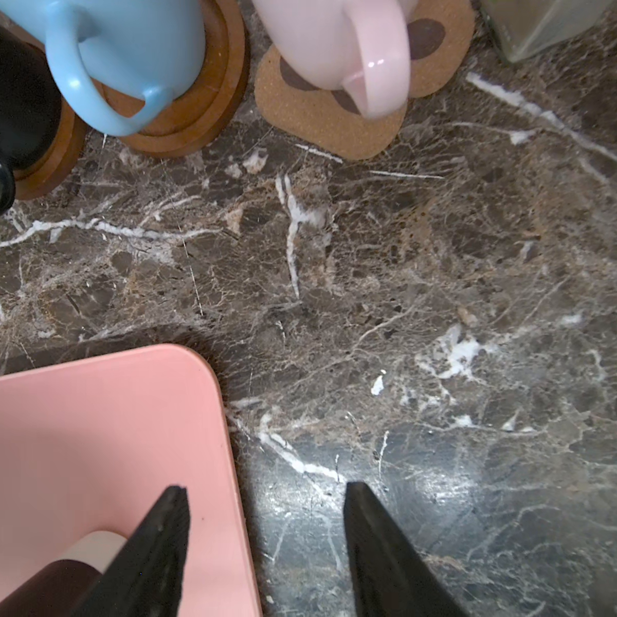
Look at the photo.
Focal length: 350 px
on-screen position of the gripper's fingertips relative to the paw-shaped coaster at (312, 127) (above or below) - Below.
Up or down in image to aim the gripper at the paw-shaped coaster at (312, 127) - Up.
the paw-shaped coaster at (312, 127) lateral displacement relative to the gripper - 30 millimetres right.
